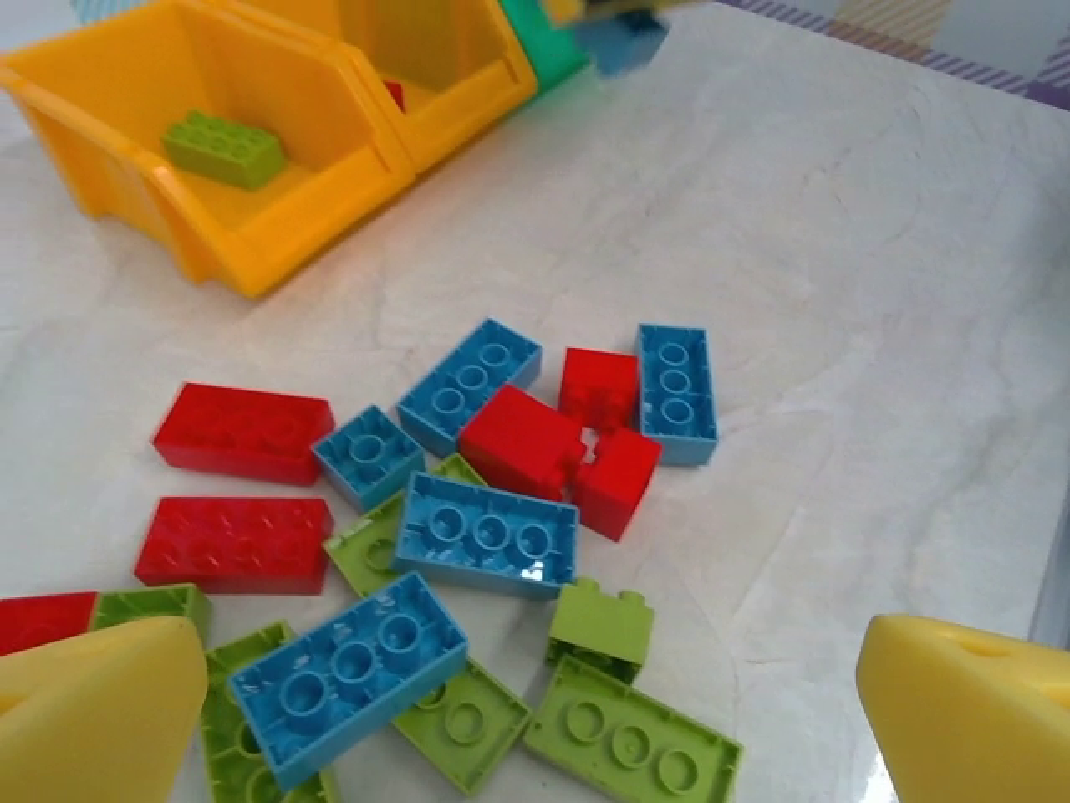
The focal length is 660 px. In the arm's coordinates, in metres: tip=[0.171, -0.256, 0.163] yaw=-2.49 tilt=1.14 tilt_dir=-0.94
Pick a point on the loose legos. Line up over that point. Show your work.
Loose legos: pixel (485, 536)
Where the gripper would land: below the picture
Offset right in the picture ≈ -0.011 m
Offset up in the picture ≈ 0.083 m
Picture right, in the arm's axes = (cos(yaw), sin(yaw)) = (cos(-2.49), sin(-2.49)) = (-0.795, -0.606)
Picture up, in the arm's axes = (-sin(yaw), cos(yaw)) = (0.606, -0.795)
Move = offset right · picture right + offset up · picture up = -0.011 · (-0.795, -0.606) + 0.083 · (0.606, -0.795) = (0.059, -0.059) m
Goal = tip + move = (0.171, -0.256) + (0.059, -0.059) = (0.230, -0.315) m
Length of the move = √(0.059² + (-0.059)²) = 0.083 m
Lined up to begin with (within 0.02 m)? 0.083 ≥ 0.02, so no
